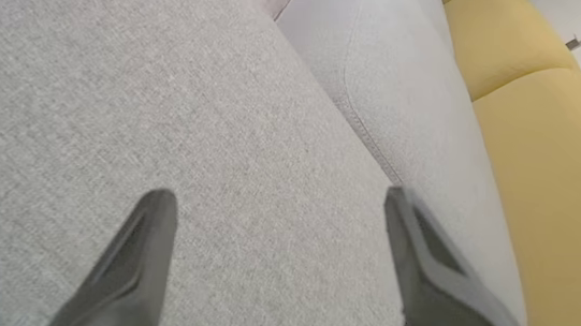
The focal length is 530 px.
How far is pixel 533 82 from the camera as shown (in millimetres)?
1593

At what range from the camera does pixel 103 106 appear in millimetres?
198

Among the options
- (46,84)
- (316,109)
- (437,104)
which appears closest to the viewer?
(46,84)

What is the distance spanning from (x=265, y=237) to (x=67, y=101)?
106 millimetres

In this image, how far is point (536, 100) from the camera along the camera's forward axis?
1.503 m

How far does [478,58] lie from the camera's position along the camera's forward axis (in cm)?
193.4

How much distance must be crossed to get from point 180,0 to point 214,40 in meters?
0.028

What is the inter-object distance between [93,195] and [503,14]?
2275mm

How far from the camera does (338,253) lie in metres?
0.292

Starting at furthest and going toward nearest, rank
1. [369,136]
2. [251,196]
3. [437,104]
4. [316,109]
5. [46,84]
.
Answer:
[437,104] → [369,136] → [316,109] → [251,196] → [46,84]

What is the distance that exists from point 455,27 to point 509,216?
140.1cm

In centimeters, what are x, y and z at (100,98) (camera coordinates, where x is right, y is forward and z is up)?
(-7.2, 19.9, 2.5)

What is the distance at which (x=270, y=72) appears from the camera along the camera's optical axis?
0.342 meters

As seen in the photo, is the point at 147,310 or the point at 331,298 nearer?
the point at 147,310

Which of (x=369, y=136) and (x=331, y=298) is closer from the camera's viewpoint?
(x=331, y=298)

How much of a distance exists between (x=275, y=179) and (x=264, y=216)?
29 millimetres

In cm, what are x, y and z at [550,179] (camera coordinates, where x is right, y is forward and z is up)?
(58.3, 118.4, -3.8)

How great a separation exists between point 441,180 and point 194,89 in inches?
21.16

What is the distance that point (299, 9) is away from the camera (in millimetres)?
1080

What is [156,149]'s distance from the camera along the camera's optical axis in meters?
0.211

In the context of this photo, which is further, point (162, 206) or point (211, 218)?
point (211, 218)

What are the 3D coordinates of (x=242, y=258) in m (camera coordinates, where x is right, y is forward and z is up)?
(-0.020, 0.223, -0.041)

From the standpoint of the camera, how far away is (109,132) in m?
0.195
